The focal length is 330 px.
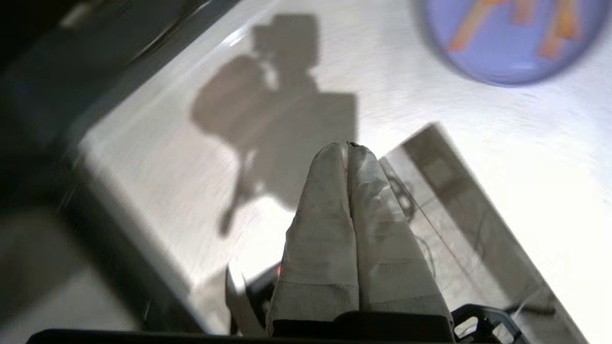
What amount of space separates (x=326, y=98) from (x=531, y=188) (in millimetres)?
259

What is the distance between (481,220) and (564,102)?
16.2 cm

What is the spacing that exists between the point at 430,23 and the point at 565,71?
0.162 meters

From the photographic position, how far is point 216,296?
1.359 feet

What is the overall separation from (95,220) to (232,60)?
0.260 m

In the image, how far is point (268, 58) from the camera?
0.371 m

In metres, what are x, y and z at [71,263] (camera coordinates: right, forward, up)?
(-0.298, 0.419, -0.117)

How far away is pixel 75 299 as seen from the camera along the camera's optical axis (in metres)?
0.425

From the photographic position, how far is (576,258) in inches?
14.79

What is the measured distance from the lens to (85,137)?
1.293ft

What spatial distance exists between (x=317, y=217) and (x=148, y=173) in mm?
364

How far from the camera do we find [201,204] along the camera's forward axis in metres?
0.398

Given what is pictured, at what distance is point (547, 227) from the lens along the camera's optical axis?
37.4 cm

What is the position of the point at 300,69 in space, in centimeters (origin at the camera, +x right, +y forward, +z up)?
(-0.7, 37.0, 11.6)

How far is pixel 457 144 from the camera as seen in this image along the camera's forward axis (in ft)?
1.211

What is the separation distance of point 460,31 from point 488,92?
7.5cm

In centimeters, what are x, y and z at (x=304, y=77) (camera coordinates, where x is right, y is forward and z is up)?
(-0.2, 37.1, 10.6)

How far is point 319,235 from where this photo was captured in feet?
0.275
